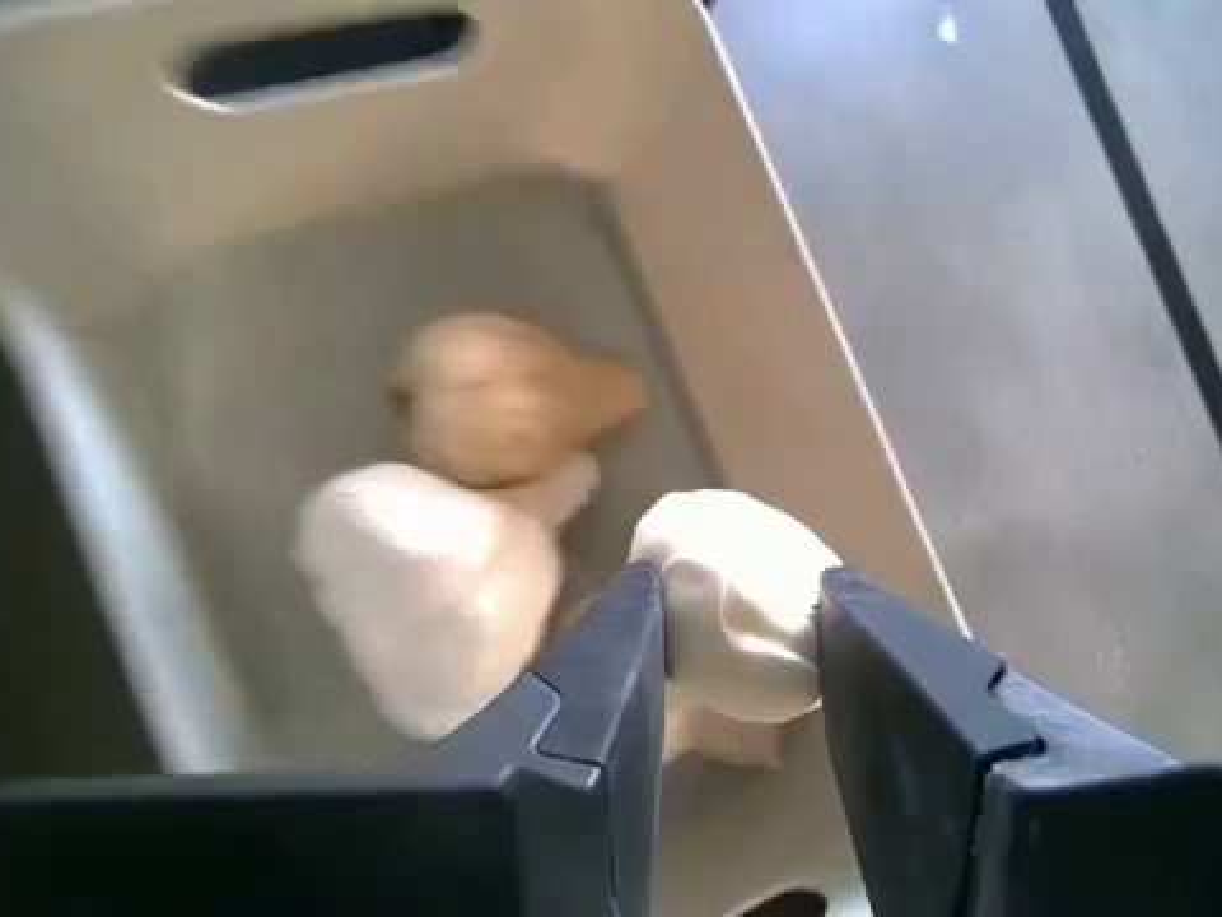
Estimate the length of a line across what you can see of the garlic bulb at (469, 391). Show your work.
Real size: about 4.8 cm
Opposite edges: (401, 361), (587, 444)
Apparent size = sqrt((587 - 401)^2 + (444 - 361)^2) = 204 px
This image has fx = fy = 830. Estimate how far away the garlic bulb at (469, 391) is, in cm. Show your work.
Distance = focal length * real size / apparent size = 830 * 4.8 / 204 = 19.5 cm
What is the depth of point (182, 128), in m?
0.159
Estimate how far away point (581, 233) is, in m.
0.229
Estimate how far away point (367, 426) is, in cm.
20.8
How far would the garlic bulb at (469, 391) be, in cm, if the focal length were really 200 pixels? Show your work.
Distance = focal length * real size / apparent size = 200 * 4.8 / 204 = 4.7 cm
